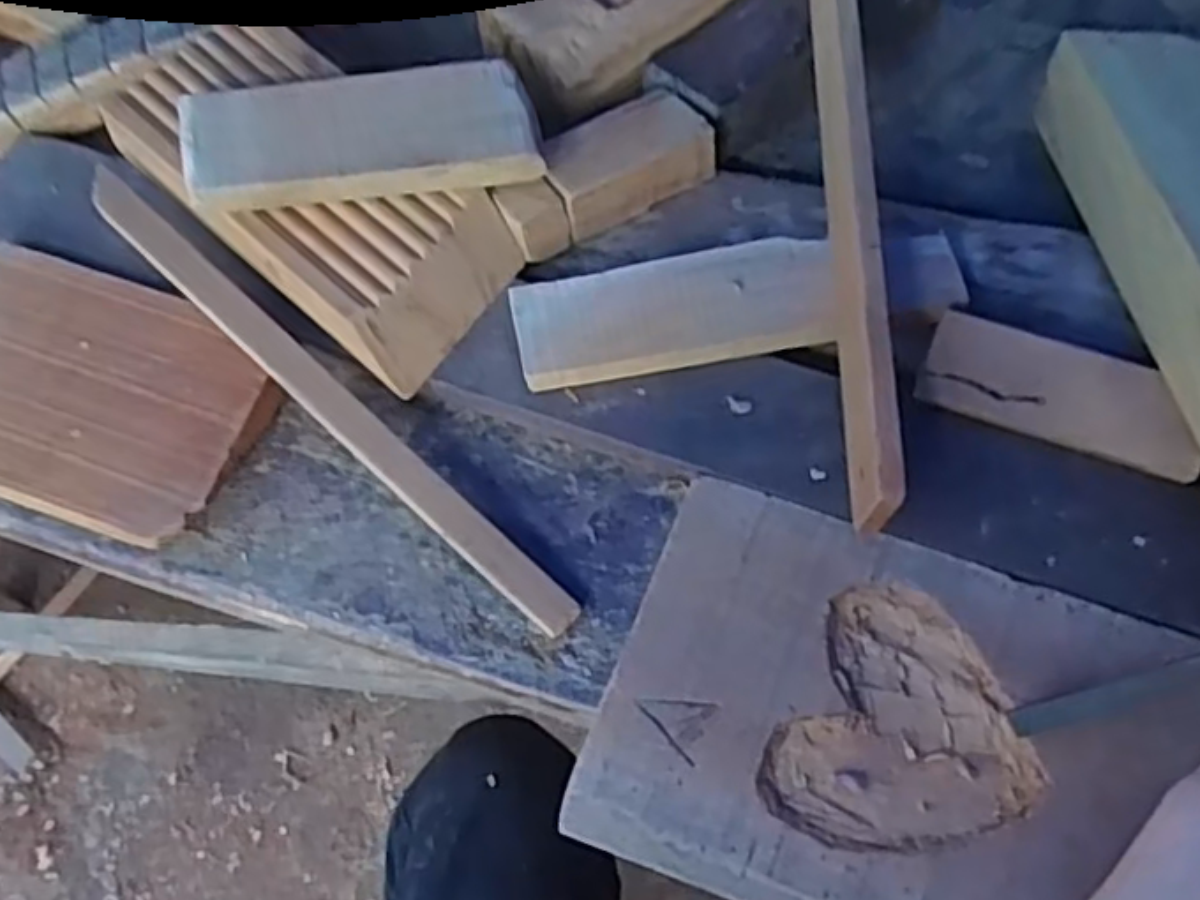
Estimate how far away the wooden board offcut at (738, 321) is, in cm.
44.2
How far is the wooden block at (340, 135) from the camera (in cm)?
43.9
